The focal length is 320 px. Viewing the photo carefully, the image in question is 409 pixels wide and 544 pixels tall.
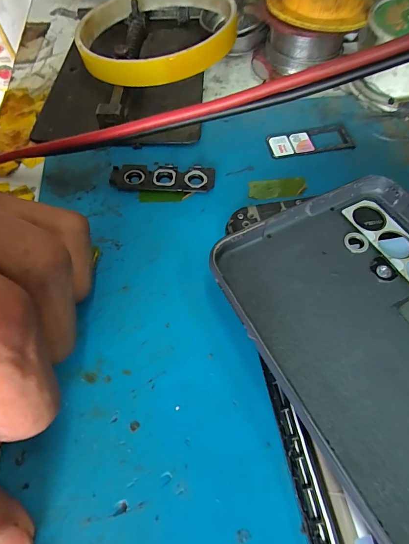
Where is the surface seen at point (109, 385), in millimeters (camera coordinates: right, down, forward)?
(-28, 34, 94)

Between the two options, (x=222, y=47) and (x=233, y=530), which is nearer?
(x=233, y=530)

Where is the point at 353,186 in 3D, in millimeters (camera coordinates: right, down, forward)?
(53, -31, 113)

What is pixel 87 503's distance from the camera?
8.0cm

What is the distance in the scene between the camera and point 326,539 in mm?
71

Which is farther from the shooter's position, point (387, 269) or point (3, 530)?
point (387, 269)

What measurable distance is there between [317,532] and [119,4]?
24.5 centimetres

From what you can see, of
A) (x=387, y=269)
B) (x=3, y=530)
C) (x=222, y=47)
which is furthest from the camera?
(x=222, y=47)

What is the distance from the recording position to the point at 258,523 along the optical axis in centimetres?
7.8

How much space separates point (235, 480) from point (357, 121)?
159 mm

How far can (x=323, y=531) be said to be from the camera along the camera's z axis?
2.84 inches

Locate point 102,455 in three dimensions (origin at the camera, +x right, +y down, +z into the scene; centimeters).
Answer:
(-2.8, 5.0, 8.5)

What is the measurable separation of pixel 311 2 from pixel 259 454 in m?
0.182

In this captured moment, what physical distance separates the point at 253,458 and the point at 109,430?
1.60 inches

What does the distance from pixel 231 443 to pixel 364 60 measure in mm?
108

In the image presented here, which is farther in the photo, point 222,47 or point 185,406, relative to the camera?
point 222,47

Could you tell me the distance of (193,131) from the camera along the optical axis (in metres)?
0.144

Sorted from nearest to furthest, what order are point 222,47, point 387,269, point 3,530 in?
point 3,530
point 387,269
point 222,47

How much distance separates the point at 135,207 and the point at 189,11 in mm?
141

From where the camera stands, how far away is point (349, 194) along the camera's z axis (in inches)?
4.47

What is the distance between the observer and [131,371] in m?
0.096

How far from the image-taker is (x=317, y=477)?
3.00 inches

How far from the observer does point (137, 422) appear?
89 millimetres
